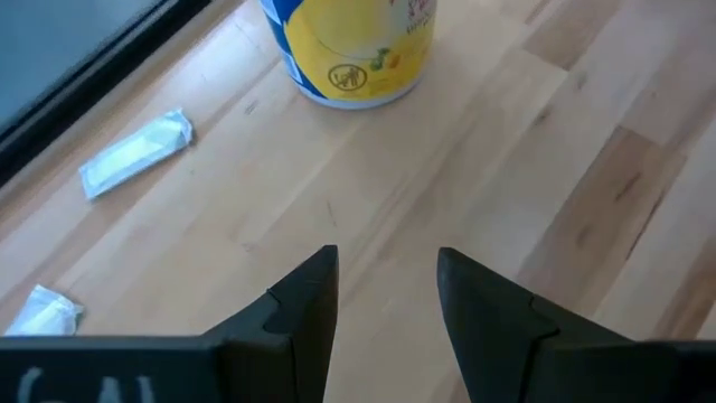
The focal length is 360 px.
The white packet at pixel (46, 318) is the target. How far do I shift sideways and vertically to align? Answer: Left by 8.2 inches, then down by 3.5 inches.
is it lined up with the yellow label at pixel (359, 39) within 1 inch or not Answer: No.
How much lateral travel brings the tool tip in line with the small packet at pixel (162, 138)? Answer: Left by 6.1 inches.
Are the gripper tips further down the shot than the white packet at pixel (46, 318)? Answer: No.
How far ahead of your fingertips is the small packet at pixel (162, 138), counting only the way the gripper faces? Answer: 6.5 inches.
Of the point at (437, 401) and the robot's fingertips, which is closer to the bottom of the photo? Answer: The point at (437, 401).
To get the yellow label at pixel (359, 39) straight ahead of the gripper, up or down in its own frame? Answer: Up.
